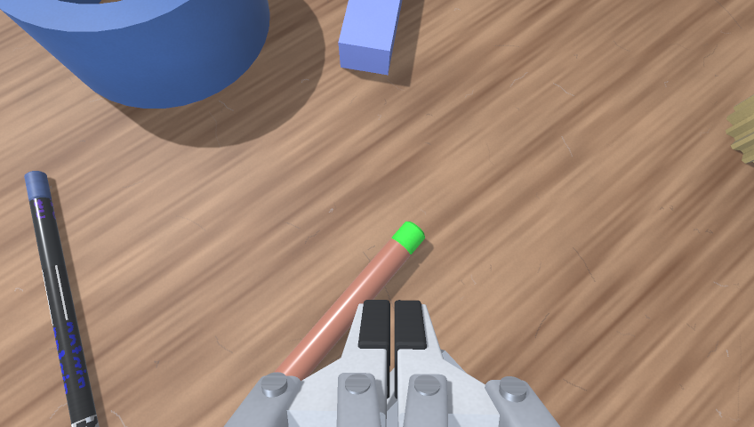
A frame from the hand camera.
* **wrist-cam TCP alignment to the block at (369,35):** left by 0.4in, then up by 3.2in
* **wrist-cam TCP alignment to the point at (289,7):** left by 2.1in, then up by 3.8in
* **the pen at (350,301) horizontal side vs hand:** left
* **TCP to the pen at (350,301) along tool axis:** 1.6in
